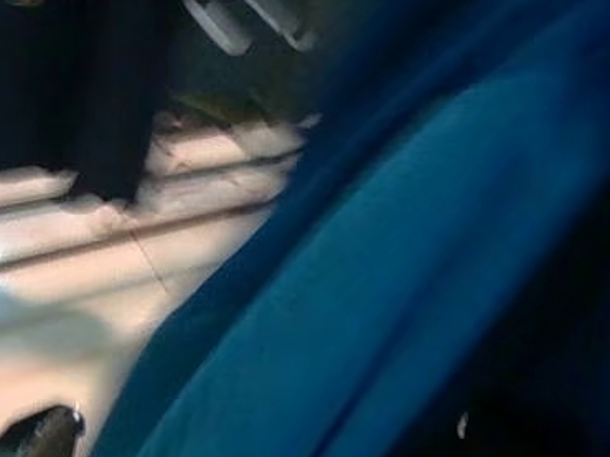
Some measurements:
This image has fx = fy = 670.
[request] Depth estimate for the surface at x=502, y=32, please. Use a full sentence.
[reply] The surface at x=502, y=32 is at a depth of 8.8 cm.
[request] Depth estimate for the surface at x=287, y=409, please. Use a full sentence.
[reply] The surface at x=287, y=409 is at a depth of 8.7 cm.
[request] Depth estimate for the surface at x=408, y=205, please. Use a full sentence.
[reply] The surface at x=408, y=205 is at a depth of 8.7 cm.
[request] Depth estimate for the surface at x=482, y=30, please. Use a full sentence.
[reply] The surface at x=482, y=30 is at a depth of 9.0 cm.
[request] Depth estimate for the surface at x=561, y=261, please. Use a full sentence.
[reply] The surface at x=561, y=261 is at a depth of 8.9 cm.
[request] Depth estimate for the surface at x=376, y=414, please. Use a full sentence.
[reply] The surface at x=376, y=414 is at a depth of 8.9 cm.
